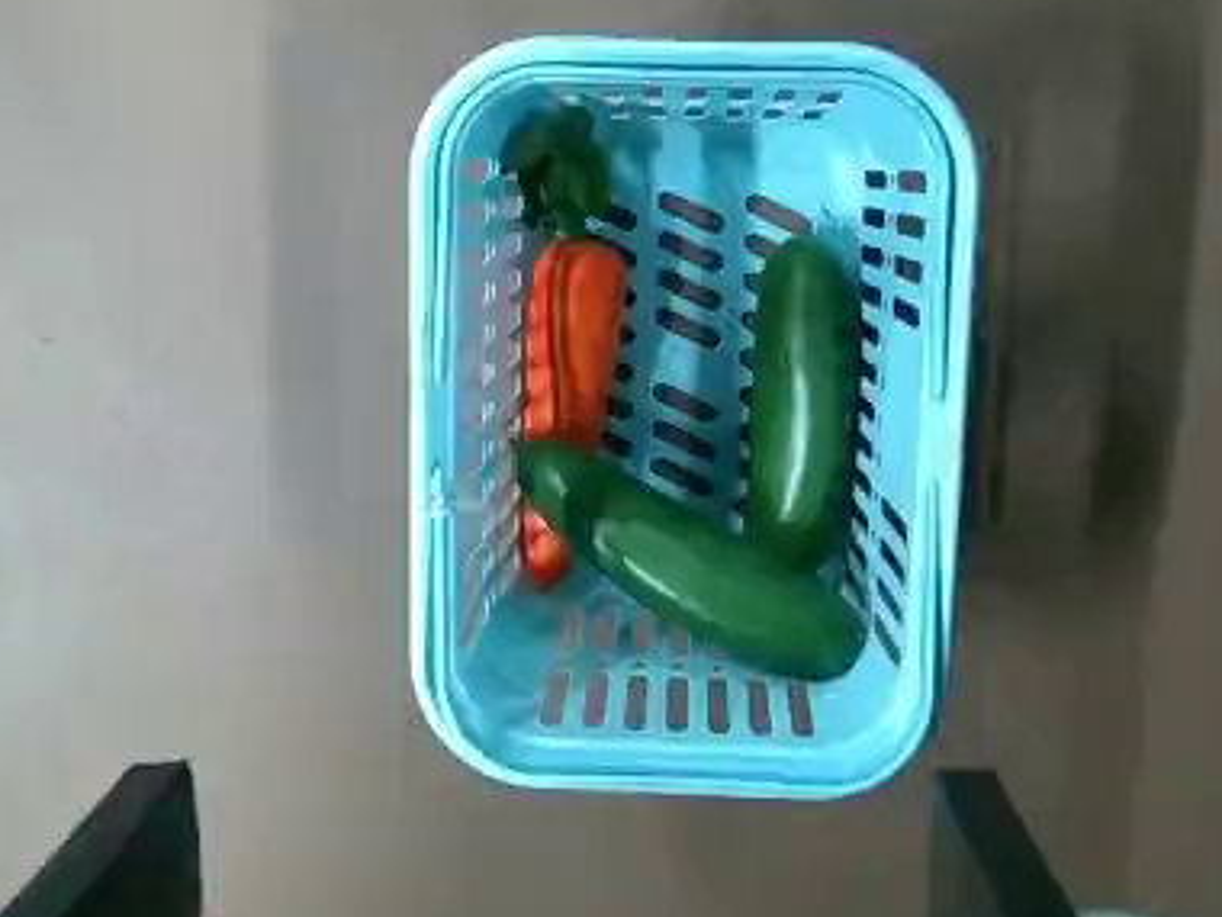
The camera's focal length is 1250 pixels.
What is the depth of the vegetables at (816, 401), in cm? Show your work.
Physical size ≈ 4.7 cm
Opposite edges: (750, 400), (856, 403)
Apparent size = √((856 - 750)² + (403 - 400)²) = 106 px
Distance from the camera = focal length × physical size / apparent size = 1250 × 4.7 / 106 = 55.4 cm
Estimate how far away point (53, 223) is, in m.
0.596
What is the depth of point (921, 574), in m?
0.460
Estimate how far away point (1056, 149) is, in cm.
57.3
